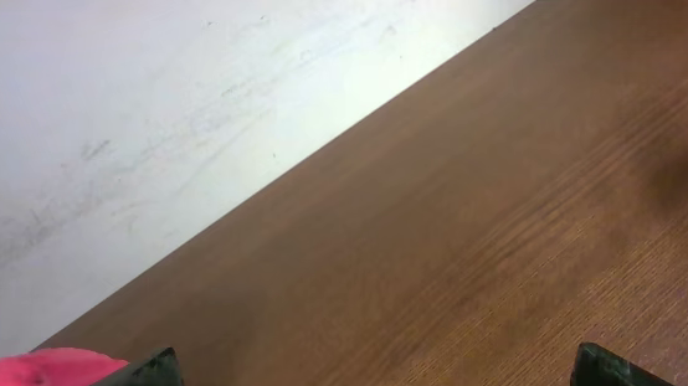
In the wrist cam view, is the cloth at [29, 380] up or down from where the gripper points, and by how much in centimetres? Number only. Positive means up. -10.3
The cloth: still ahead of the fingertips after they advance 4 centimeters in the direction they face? yes
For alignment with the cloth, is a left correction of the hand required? yes
